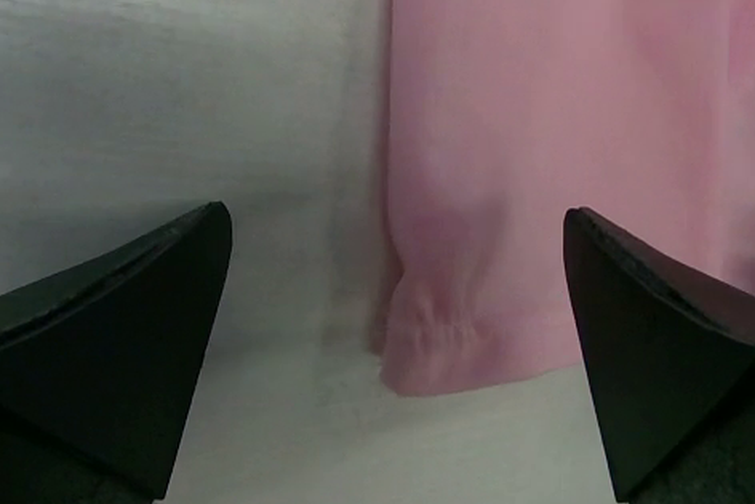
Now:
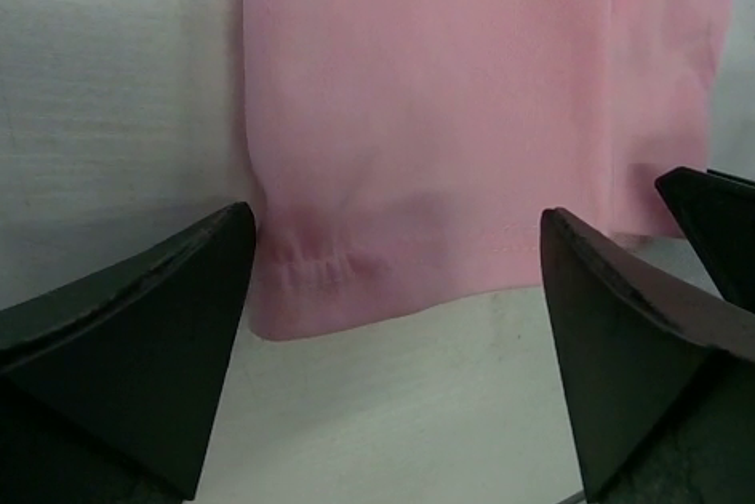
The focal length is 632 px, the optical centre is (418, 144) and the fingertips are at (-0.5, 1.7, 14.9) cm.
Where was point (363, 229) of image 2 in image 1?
[489, 296]
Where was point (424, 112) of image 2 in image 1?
[545, 182]
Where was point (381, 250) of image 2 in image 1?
[505, 318]
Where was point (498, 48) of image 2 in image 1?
[615, 124]
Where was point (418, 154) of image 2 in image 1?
[538, 222]
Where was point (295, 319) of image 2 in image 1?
[425, 378]
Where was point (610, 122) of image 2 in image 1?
[723, 195]
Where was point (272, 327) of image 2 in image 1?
[404, 384]
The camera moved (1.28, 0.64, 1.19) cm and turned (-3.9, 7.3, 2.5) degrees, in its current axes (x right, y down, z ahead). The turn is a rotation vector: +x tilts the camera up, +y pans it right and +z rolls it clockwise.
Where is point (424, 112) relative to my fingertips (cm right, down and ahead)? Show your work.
In image 1: (545, 182)
Lens distortion: small
With the camera's turn undone = (545, 182) rotated by (3.9, -7.3, -2.5) degrees = (463, 135)
Parallax in x = 463 - 424 = 39 px
Pixels from centre = 463 - 418 = 45 px
Depth = (focal length * move right - pixels from centre * move ahead) / parallax = (632 * 1.28 - 45 * 1.19) / 39 = (808.96 - 53.55) / 39 = 755.41 / 39 = 19.4 cm
Right of the camera = (x - centre x) * depth / focal length = (424 - 418) * 19.4 / 632 = 0.2 cm
Down from the camera = (y - centre y) * depth / focal length = (112 - 144) * 19.4 / 632 = -1.0 cm
Offset = (right, down, depth) - fingertips = (0.2, -1.0, 19.4) - (-0.5, 1.7, 14.9) = (0.7, -2.7, 4.5) cm
Between the fingers? no
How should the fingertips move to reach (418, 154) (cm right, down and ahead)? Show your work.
In image 1: (538, 222)
Lens distortion: small
With the camera's turn undone = (538, 222) rotated by (3.9, -7.3, -2.5) degrees = (458, 174)
Parallax in x = 458 - 418 = 40 px
Pixels from centre = 458 - 418 = 40 px
Depth = (focal length * move right - pixels from centre * move ahead) / parallax = (632 * 1.28 - 40 * 1.19) / 40 = (808.96 - 47.6) / 40 = 761.36 / 40 = 19.0 cm
Right of the camera = (x - centre x) * depth / focal length = (418 - 418) * 19.0 / 632 = 0.0 cm
Down from the camera = (y - centre y) * depth / focal length = (154 - 144) * 19.0 / 632 = 0.3 cm
Offset = (right, down, depth) - fingertips = (0.0, 0.3, 19.0) - (-0.5, 1.7, 14.9) = (0.5, -1.4, 4.1) cm
Between the fingers? no
